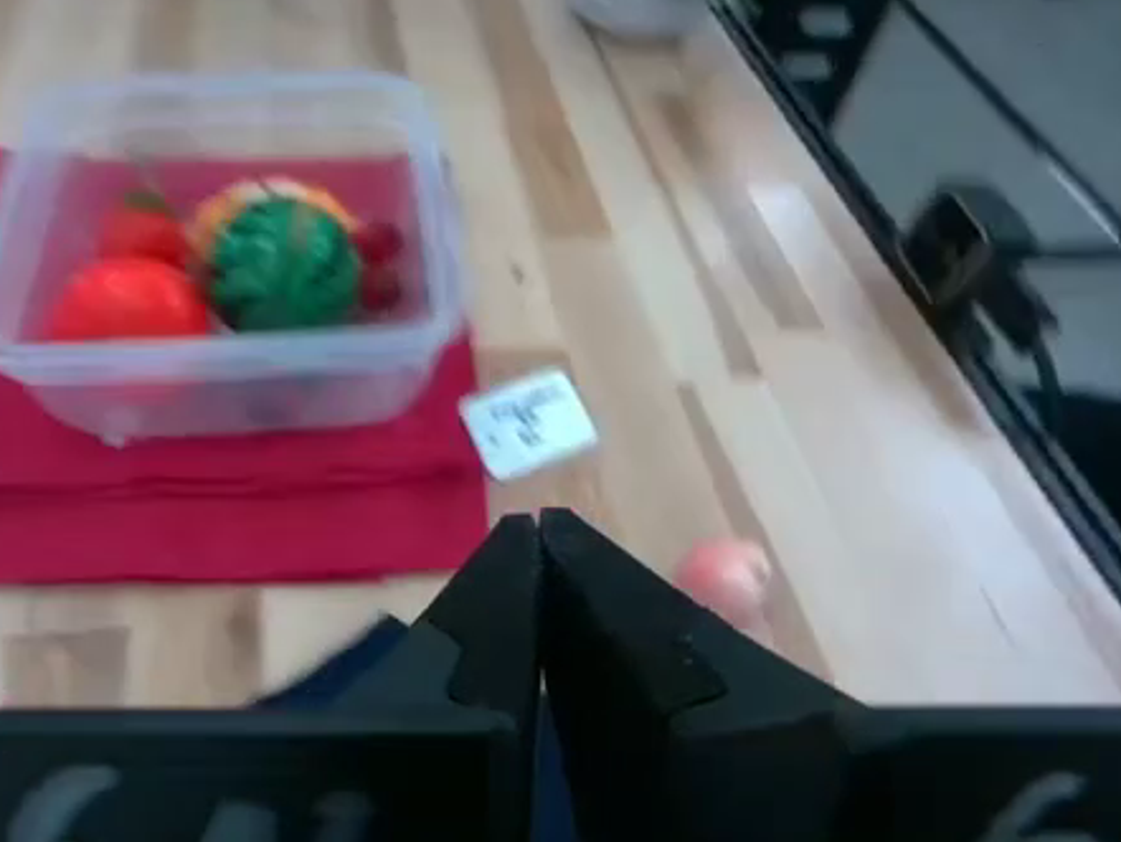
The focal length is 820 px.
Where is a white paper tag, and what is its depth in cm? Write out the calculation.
Position in the image: (526, 419)
Opposite edges: (512, 384), (544, 464)
Apparent size = √((544 - 512)² + (464 - 384)²) = 86 px
Physical size ≈ 3.7 cm
Distance from the camera = focal length × physical size / apparent size = 820 × 3.7 / 86 = 35.3 cm
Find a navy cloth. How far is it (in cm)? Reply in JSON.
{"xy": [338, 665], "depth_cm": 27.2}
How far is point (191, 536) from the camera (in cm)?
29.8
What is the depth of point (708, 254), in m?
0.428
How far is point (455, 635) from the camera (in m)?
0.070
